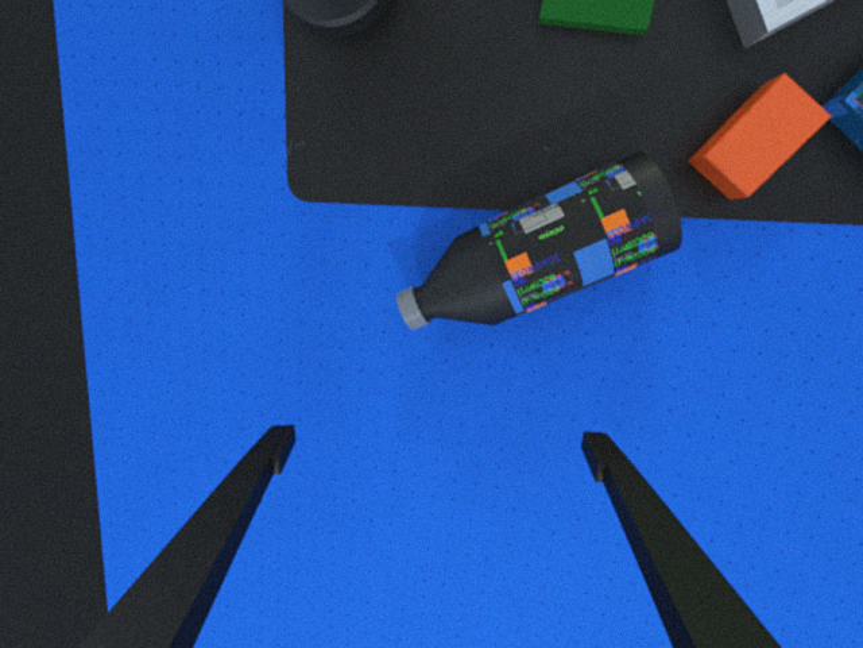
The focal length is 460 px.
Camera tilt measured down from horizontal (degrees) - 75 deg
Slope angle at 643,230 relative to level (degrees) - 17 deg
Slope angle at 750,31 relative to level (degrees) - 90 deg
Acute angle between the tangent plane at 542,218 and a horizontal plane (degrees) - 40 deg
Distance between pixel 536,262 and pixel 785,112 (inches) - 7 in
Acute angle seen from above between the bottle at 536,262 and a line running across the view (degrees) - 25 deg
